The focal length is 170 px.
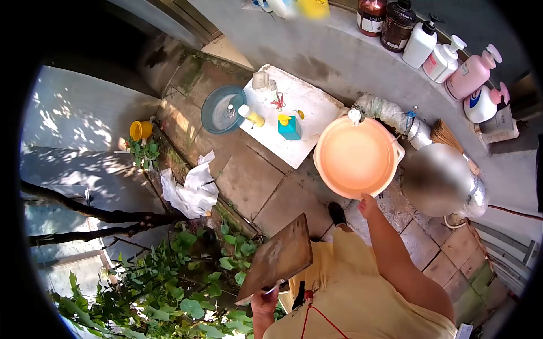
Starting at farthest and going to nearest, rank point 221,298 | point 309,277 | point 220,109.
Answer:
point 221,298
point 220,109
point 309,277

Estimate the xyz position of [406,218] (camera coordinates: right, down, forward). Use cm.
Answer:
(96.0, 36.0, 110.0)

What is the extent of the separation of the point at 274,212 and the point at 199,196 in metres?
0.663

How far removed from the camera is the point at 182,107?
171.8 centimetres

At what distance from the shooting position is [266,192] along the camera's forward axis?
55.03 inches

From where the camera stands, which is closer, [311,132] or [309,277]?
[309,277]

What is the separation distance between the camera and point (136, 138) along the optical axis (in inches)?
62.64

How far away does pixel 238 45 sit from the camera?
1002mm

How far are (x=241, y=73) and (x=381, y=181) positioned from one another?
5.042 ft

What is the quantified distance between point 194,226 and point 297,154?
54.71 inches

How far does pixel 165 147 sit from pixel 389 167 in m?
2.164

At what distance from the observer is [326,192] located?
1272mm

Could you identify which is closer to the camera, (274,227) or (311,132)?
(311,132)

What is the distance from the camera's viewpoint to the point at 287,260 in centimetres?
56.6

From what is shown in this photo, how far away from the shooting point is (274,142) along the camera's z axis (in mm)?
960

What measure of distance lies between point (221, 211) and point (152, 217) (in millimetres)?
661

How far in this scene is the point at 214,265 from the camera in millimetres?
1440

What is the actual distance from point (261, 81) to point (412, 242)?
165.3 centimetres

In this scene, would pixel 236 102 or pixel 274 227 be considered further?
pixel 274 227

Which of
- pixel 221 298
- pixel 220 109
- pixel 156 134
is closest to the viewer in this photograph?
pixel 220 109

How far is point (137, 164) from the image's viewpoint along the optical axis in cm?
143.8

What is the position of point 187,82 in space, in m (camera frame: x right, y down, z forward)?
(-1.214, -1.127, 1.680)

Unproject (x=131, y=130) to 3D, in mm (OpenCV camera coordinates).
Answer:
(-2005, -568, 1540)
